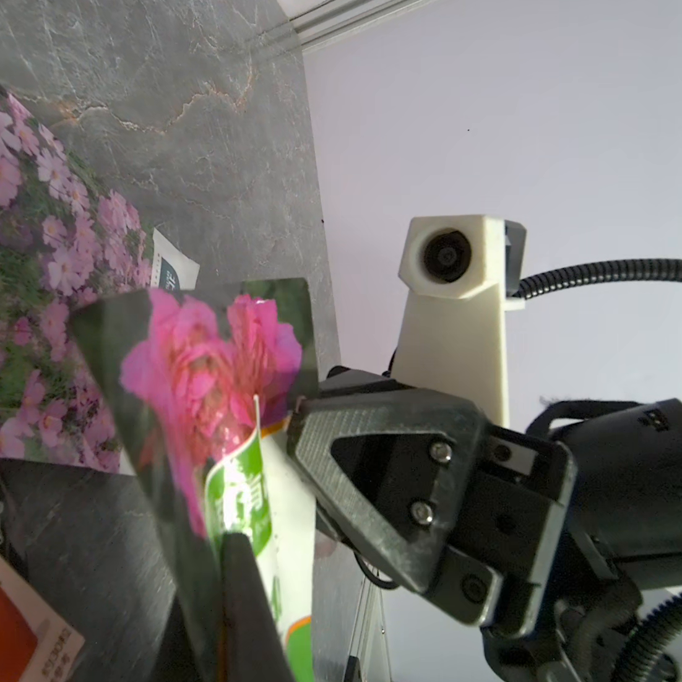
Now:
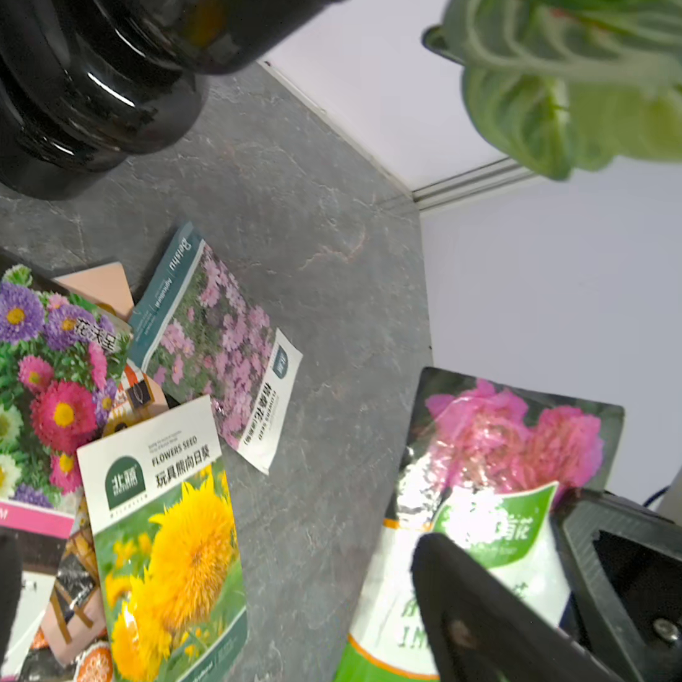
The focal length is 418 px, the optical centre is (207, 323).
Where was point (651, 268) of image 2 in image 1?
[540, 105]
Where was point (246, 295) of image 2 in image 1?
[86, 172]
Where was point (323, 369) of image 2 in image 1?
[225, 278]
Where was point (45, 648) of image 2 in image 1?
out of view
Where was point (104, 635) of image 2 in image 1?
out of view
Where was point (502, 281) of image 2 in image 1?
[394, 133]
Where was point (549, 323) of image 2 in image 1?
[441, 179]
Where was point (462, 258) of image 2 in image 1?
[351, 107]
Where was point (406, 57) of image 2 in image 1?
out of view
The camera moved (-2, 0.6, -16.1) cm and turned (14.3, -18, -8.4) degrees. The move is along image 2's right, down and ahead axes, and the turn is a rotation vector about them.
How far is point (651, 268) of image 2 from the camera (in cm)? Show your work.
In image 1: (540, 105)
Lens distortion: small, but non-square pixels can throw off triangulation
Depth by eye ~ 54.7 cm
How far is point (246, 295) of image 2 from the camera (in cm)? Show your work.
In image 1: (86, 172)
Lens distortion: small, but non-square pixels can throw off triangulation
Depth by eye ~ 35.8 cm
